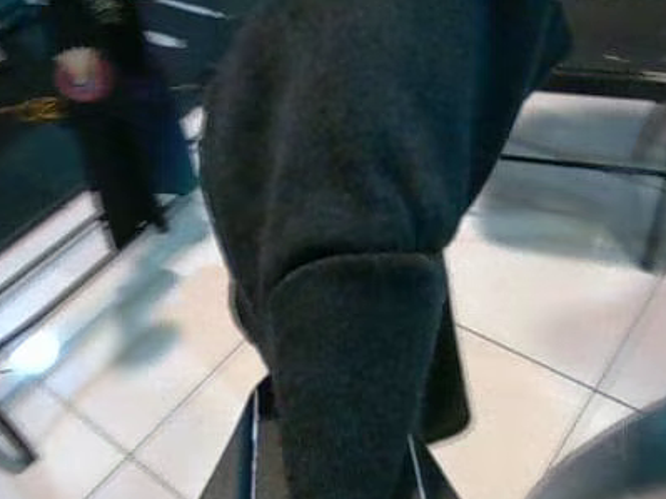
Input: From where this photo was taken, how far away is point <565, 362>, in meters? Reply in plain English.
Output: The range from the camera to point <565, 362> is 1.164 m.
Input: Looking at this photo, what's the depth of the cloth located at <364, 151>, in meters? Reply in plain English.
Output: The cloth located at <364, 151> has a depth from the camera of 0.096 m.
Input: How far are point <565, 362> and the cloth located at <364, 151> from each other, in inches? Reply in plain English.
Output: The actual distance between point <565, 362> and the cloth located at <364, 151> is close to 45.4 in.
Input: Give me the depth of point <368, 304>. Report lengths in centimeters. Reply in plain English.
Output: Point <368, 304> appears at a camera distance of 7.6 cm.
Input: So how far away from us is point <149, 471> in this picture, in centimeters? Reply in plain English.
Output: The depth of point <149, 471> is 95.2 cm.
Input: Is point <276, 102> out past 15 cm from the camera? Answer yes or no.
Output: no
